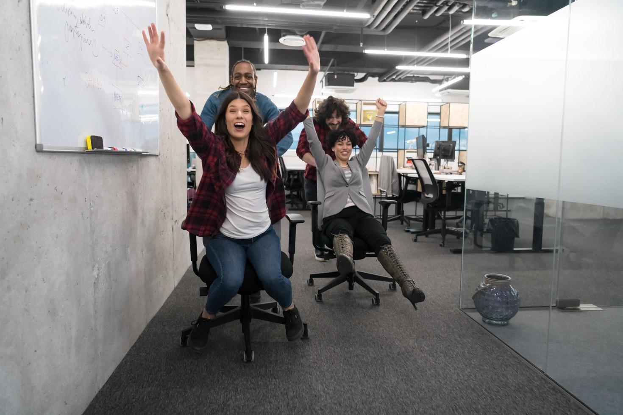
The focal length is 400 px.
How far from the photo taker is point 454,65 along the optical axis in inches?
388

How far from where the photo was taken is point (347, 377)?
169 centimetres

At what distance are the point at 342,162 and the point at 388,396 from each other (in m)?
1.66

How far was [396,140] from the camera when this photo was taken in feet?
36.1

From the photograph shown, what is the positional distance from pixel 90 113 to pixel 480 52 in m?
1.98

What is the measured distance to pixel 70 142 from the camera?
1.28m

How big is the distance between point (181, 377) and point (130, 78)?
135 cm

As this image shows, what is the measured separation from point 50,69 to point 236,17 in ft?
18.9

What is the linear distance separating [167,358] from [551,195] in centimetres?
187

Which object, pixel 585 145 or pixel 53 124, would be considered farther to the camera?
pixel 585 145

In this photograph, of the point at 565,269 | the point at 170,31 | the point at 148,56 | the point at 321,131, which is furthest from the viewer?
the point at 321,131

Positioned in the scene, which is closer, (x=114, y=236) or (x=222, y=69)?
(x=114, y=236)

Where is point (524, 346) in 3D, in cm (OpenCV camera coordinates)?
(101, 66, 188)

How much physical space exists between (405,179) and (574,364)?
4.12 metres

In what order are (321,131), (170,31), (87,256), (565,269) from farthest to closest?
(321,131) → (170,31) → (565,269) → (87,256)

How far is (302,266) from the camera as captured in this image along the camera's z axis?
3.55m

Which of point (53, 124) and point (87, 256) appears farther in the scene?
point (87, 256)

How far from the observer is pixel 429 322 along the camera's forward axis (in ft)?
7.48

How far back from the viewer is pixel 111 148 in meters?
1.57

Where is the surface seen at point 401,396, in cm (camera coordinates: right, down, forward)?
(35, 74, 155)

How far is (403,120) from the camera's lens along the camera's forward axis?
1020cm

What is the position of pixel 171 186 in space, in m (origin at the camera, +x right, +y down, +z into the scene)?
(-0.96, -0.14, 2.72)

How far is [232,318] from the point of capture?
202 centimetres
